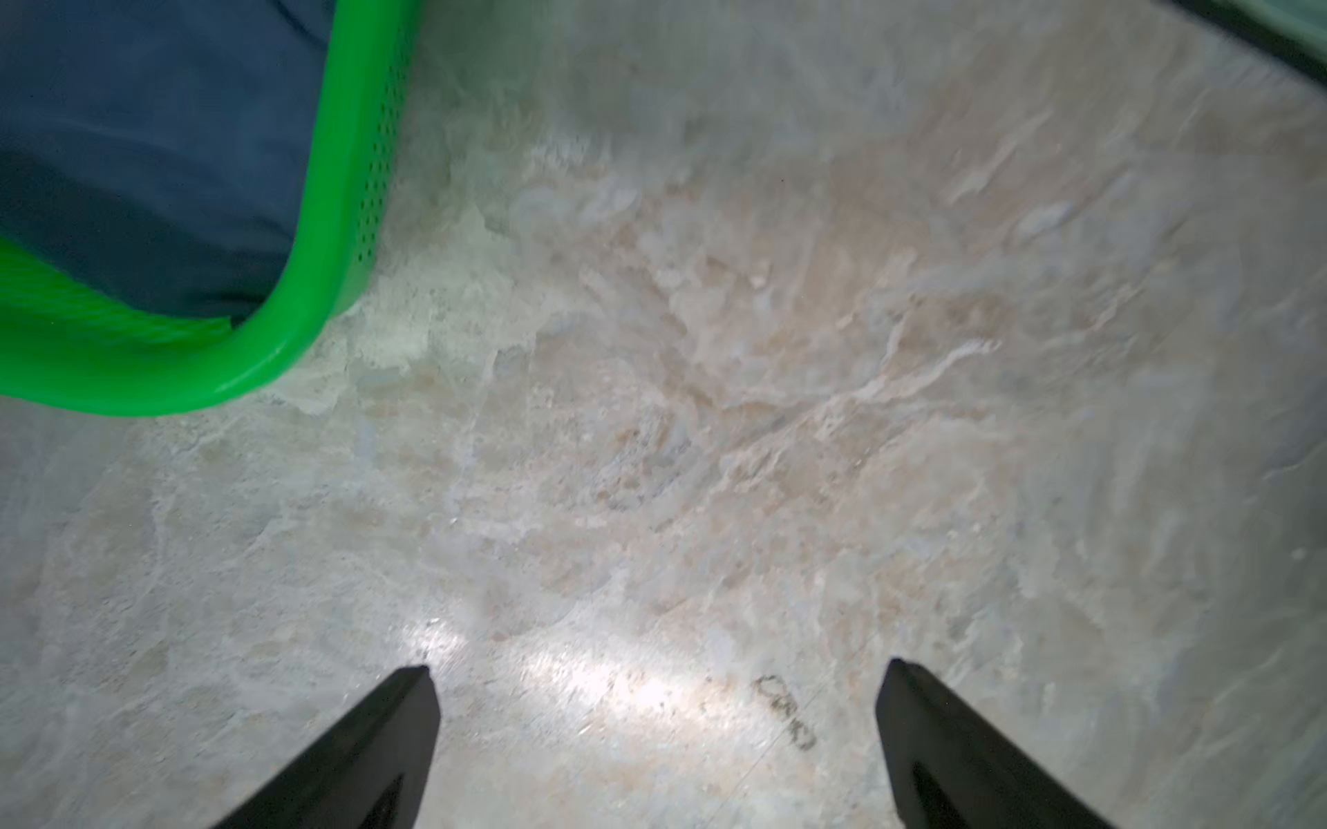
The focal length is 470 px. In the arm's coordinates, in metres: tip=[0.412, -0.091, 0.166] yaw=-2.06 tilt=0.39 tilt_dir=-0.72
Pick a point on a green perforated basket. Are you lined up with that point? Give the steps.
Green perforated basket: pixel (140, 360)
Going straight down, the gripper lands at: (629, 488)
Gap right in the image ≈ -0.155 m
Gap up in the image ≈ 0.064 m
Image right, in the arm's axes = (cos(yaw), sin(yaw)) = (cos(-2.06), sin(-2.06)) = (-0.470, -0.883)
Image up, in the arm's axes = (-sin(yaw), cos(yaw)) = (0.883, -0.470)
Move = gap right × image right + gap up × image up = -0.155 × (-0.470, -0.883) + 0.064 × (0.883, -0.470) = (0.129, 0.107) m
New position = tip + move = (0.412, -0.091) + (0.129, 0.107) = (0.541, 0.016) m
Distance to move = √(0.129² + 0.107²) = 0.168 m
Lined up (within 0.02 m)? 0.168 ≥ 0.02, so no
